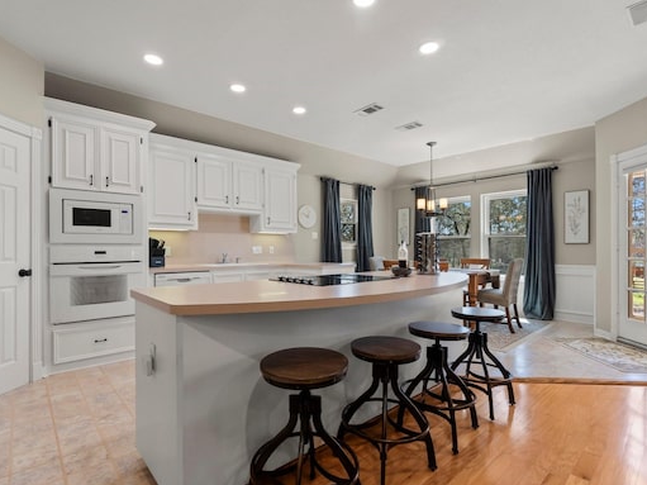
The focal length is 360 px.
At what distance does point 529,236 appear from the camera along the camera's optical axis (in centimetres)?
546

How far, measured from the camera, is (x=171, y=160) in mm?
4054

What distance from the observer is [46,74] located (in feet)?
10.2

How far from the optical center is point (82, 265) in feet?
10.3

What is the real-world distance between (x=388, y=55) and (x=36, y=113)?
2895mm

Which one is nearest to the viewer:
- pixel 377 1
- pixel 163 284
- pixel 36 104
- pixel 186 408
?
pixel 186 408

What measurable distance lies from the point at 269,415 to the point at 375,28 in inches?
101

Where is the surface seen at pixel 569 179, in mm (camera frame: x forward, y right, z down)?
(5149, 3499, -898)

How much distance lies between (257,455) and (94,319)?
96.1 inches

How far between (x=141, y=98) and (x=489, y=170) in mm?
5132

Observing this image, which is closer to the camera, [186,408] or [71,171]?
[186,408]

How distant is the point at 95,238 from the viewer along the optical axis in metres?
3.19

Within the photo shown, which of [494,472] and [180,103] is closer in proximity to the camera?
[494,472]

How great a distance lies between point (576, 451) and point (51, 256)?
394 centimetres

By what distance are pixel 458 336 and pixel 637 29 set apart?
8.38 ft

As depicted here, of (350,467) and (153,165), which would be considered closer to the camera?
(350,467)

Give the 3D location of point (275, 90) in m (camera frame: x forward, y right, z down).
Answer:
(3.56, -0.48, -1.50)

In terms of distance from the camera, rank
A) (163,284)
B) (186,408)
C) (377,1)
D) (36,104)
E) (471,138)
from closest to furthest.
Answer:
(186,408) → (377,1) → (36,104) → (163,284) → (471,138)

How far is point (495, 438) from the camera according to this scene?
2.05m

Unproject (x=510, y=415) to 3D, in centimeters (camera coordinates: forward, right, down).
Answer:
(233, 123, 114)

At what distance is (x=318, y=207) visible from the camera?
6.07 meters

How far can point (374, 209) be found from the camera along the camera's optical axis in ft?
23.4

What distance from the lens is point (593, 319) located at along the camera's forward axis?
4917 millimetres
